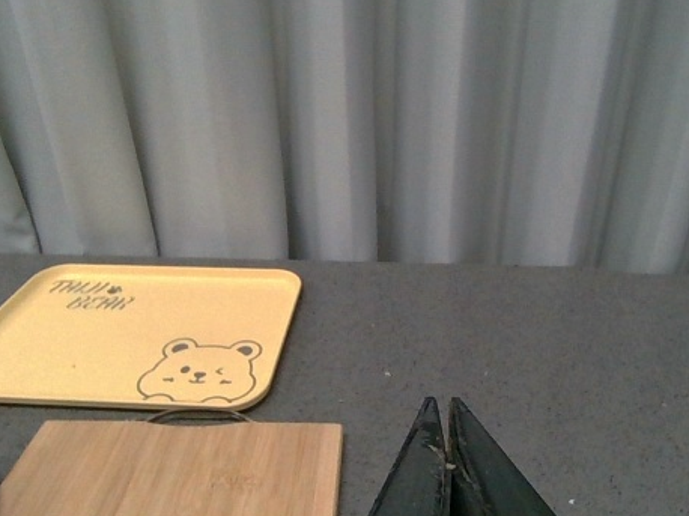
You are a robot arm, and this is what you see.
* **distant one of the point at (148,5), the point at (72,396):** the point at (148,5)
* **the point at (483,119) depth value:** 66.3 centimeters
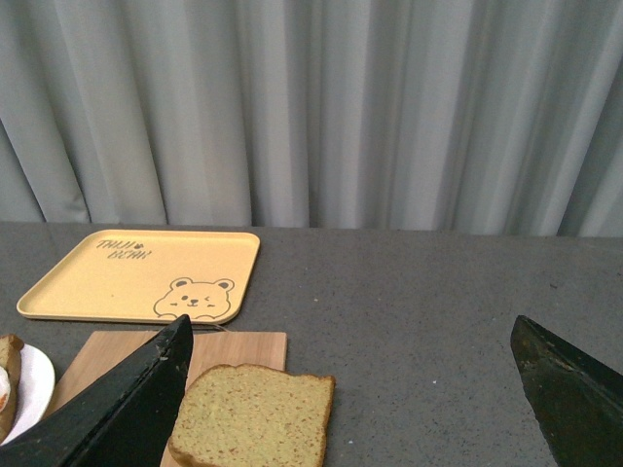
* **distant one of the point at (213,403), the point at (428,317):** the point at (428,317)
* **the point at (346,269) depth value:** 61.2 centimeters
